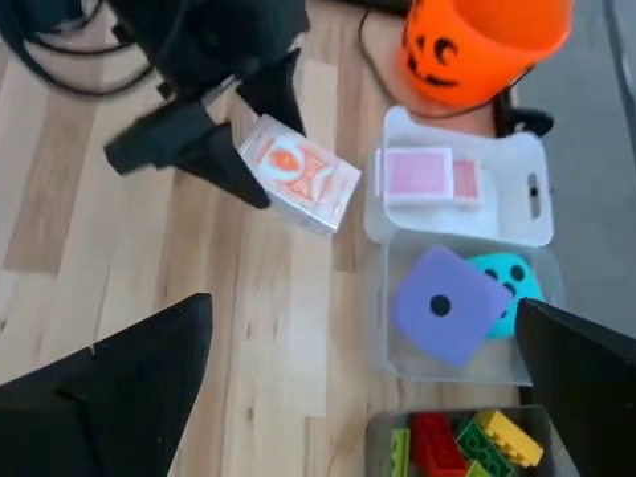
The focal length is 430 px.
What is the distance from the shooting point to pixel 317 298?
1.507 ft

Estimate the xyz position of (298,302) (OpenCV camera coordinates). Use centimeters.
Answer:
(-2.0, 6.8, 45.4)

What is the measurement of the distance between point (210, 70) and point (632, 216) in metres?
2.100

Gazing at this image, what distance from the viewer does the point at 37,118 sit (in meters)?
0.442

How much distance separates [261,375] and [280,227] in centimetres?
15.6

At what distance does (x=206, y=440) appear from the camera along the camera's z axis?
0.394 m

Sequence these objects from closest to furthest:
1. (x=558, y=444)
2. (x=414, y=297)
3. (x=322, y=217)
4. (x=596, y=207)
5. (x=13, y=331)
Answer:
(x=322, y=217) → (x=414, y=297) → (x=13, y=331) → (x=558, y=444) → (x=596, y=207)

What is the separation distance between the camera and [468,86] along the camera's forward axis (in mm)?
510

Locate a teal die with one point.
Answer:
(512, 280)

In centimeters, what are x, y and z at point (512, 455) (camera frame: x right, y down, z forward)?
(19.6, 21.9, 42.7)

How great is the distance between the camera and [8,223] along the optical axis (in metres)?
0.407

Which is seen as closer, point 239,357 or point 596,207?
point 239,357

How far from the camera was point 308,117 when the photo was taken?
0.524m

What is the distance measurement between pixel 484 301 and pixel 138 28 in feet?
1.005

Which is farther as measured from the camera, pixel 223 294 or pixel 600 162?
pixel 600 162

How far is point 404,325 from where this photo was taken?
13.98 inches

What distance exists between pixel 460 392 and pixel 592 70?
2.186 meters

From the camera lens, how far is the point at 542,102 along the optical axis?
6.192 ft

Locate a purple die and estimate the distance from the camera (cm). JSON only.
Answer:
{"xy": [444, 308], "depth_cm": 34.9}
